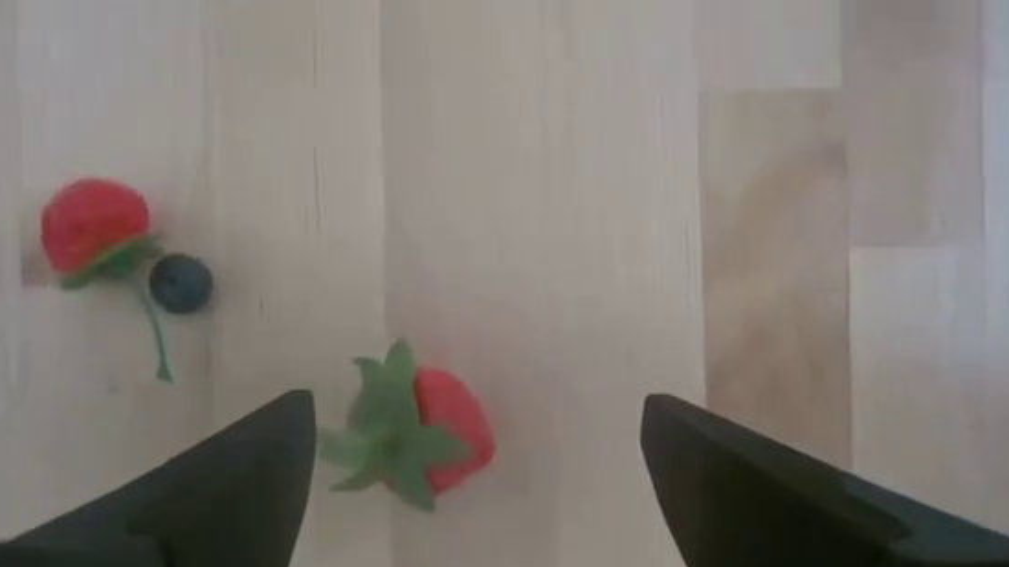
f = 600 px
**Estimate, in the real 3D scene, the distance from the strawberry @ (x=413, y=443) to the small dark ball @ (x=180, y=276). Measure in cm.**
distance from the strawberry @ (x=413, y=443) to the small dark ball @ (x=180, y=276) is roughly 7.4 cm

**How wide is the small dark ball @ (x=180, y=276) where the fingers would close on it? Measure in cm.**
A grasp on the small dark ball @ (x=180, y=276) requires a jaw opening of about 1.5 cm.

